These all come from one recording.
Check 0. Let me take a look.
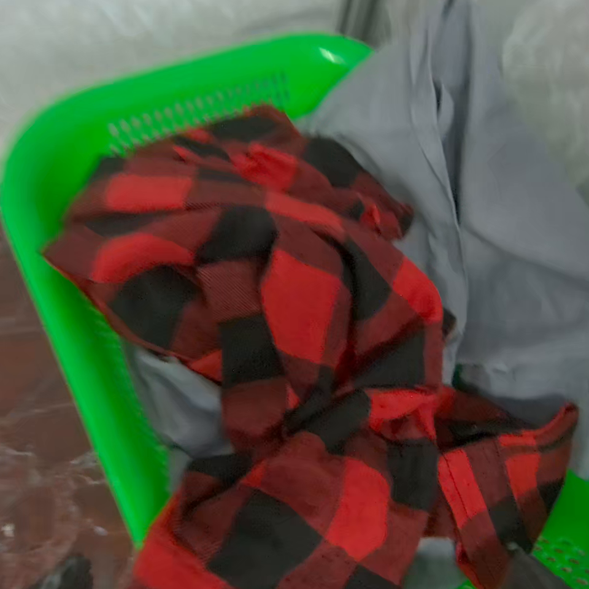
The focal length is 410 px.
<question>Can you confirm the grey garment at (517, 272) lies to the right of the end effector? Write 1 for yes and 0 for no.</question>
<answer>1</answer>
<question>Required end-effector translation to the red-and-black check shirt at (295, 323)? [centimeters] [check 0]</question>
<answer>Right by 0.2 cm, up by 0.5 cm and forward by 11.6 cm.</answer>
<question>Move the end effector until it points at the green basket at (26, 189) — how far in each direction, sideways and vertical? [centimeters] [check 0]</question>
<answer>Left by 14.1 cm and up by 5.4 cm.</answer>
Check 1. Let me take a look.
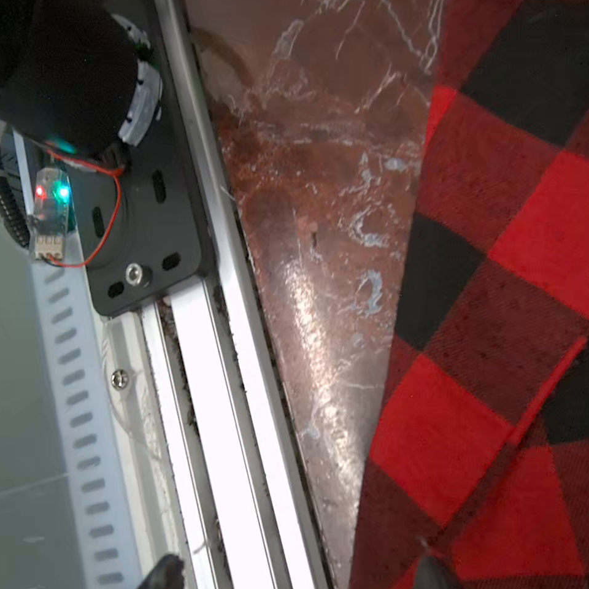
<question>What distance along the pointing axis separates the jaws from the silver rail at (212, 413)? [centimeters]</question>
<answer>9.4 cm.</answer>
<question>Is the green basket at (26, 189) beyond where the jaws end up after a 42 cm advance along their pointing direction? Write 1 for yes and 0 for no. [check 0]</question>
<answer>0</answer>
